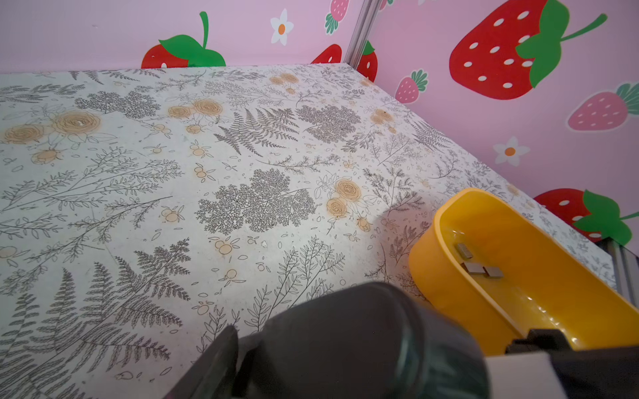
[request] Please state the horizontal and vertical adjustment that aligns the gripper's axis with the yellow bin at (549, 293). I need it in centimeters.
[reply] Right 29.2 centimeters and down 11.8 centimeters.
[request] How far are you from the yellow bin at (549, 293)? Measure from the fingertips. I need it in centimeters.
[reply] 34.2 centimeters.
